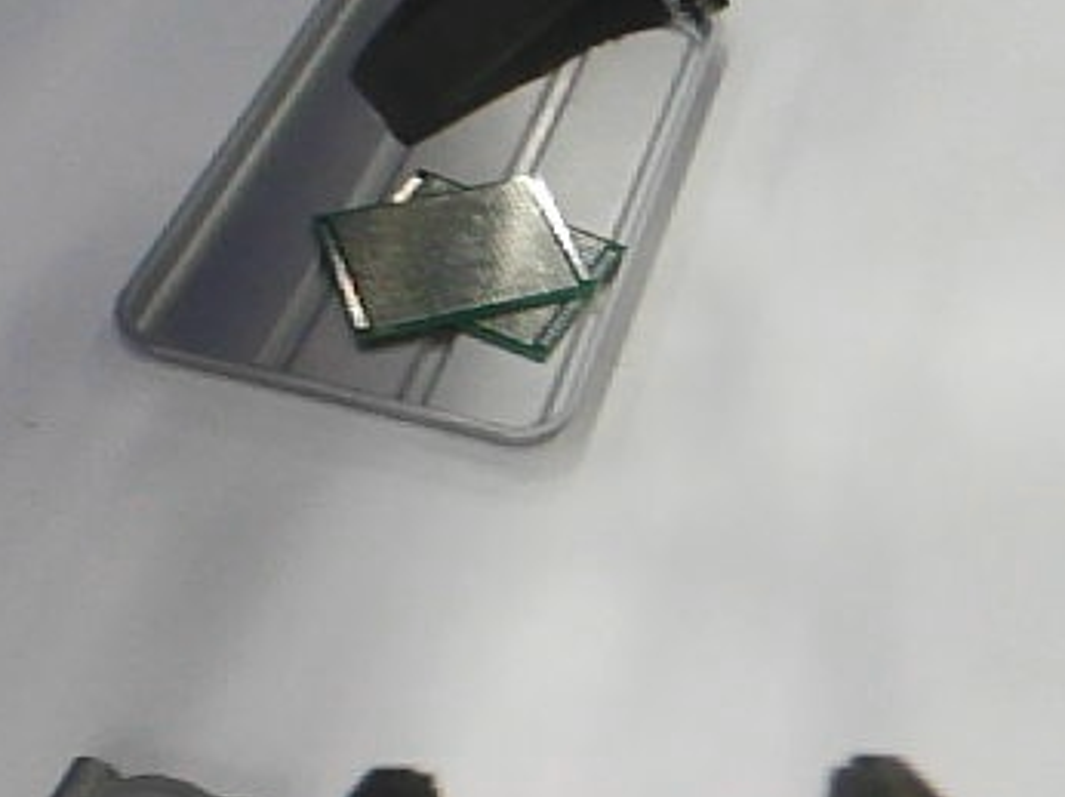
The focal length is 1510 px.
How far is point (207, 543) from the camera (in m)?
0.427
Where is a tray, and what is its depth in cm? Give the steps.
Pixel: (229, 293)
Endpoints: (232, 131), (649, 261)
Size in the image = √((649 − 232)² + (261 − 131)²) = 437 px
True size ≈ 15.2 cm
Depth = focal length × true size / size in the image = 1510 × 15.2 / 437 = 52.5 cm
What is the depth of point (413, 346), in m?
0.476
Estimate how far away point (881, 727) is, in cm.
40.2
